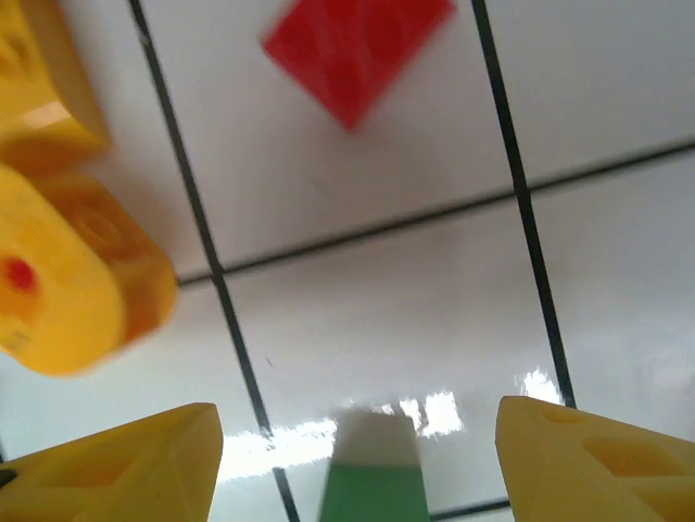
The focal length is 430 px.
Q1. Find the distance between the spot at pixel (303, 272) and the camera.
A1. The z-distance from the camera to the spot at pixel (303, 272) is 13.9 cm.

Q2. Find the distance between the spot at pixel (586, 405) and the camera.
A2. The z-distance from the camera to the spot at pixel (586, 405) is 13.7 cm.

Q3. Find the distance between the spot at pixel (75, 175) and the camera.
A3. The z-distance from the camera to the spot at pixel (75, 175) is 13.7 cm.

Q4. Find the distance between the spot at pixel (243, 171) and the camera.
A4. The z-distance from the camera to the spot at pixel (243, 171) is 13.6 cm.

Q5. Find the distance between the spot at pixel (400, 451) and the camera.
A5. The z-distance from the camera to the spot at pixel (400, 451) is 14.4 cm.

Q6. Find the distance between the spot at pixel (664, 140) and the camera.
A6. The z-distance from the camera to the spot at pixel (664, 140) is 12.6 cm.

